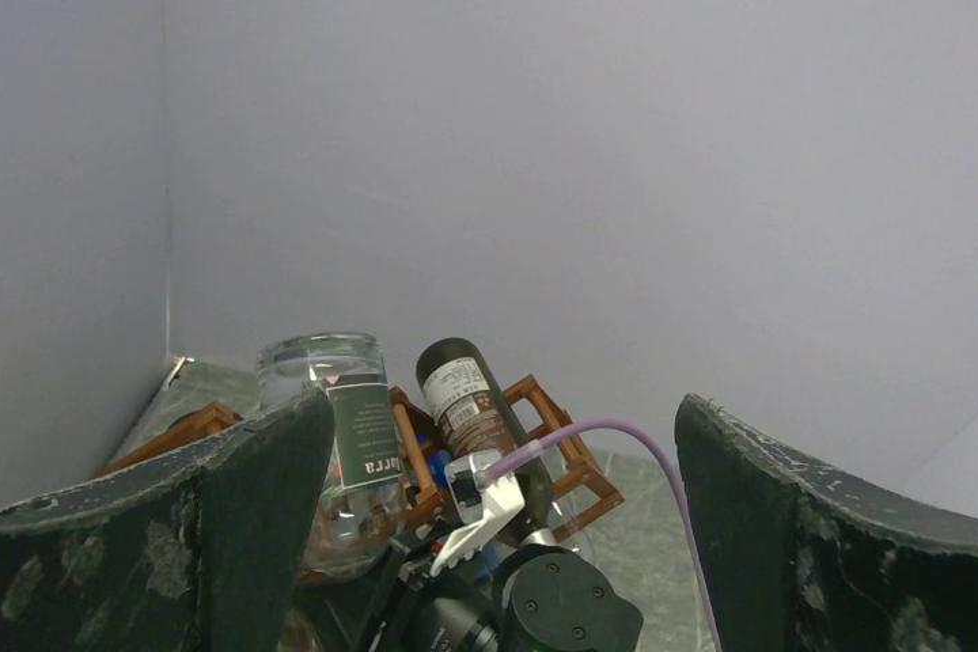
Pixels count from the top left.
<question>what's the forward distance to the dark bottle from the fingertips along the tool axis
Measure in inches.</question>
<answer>Something like 7.5 inches.</answer>
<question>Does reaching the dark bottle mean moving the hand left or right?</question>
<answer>Left for the dark bottle.</answer>
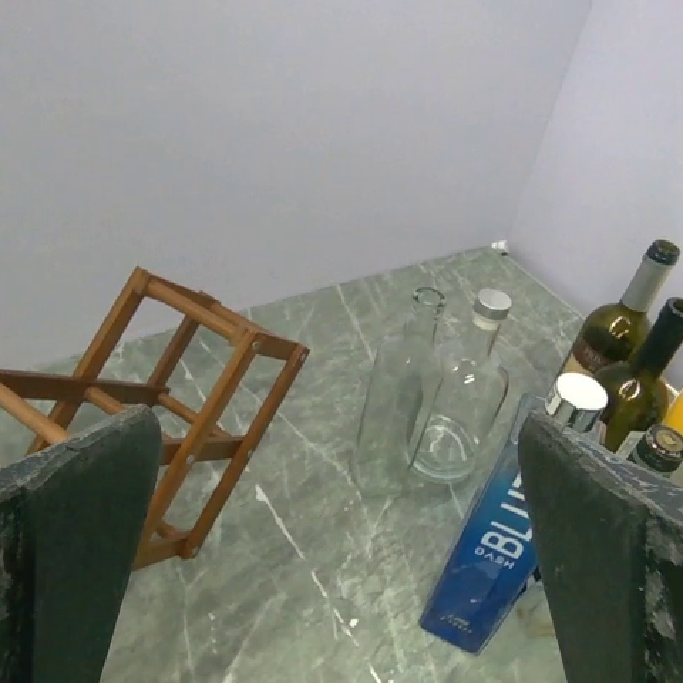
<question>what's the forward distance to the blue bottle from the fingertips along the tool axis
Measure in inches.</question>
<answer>Something like 3.5 inches.</answer>
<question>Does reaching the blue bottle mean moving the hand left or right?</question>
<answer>Right for the blue bottle.</answer>
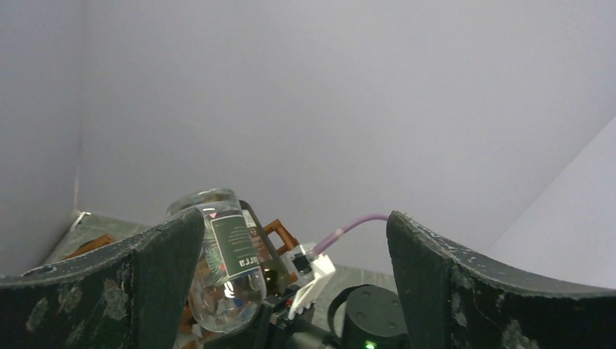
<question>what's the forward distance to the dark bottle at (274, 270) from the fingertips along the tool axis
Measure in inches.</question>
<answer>Something like 5.0 inches.</answer>
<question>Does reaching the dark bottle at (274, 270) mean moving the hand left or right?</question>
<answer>Left for the dark bottle at (274, 270).</answer>
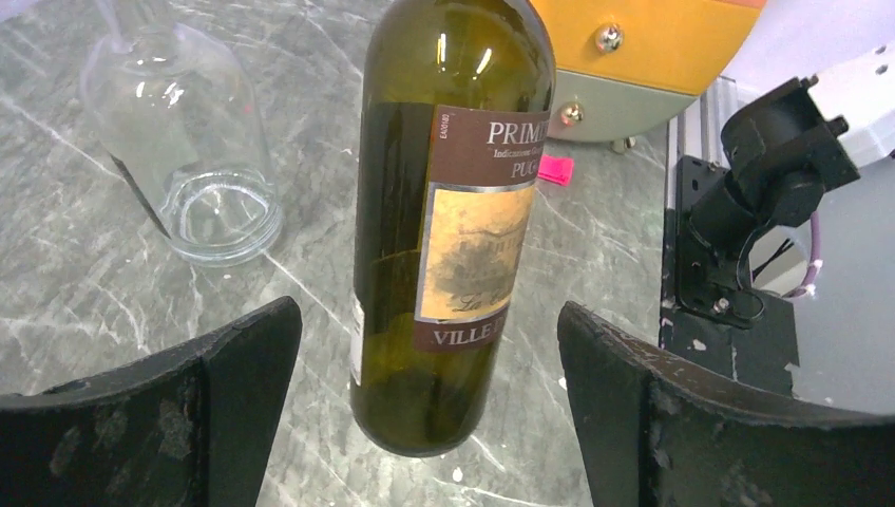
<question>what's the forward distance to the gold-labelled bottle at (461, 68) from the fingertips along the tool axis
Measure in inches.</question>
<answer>Something like 2.1 inches.</answer>
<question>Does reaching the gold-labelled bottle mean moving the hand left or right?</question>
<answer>Right for the gold-labelled bottle.</answer>
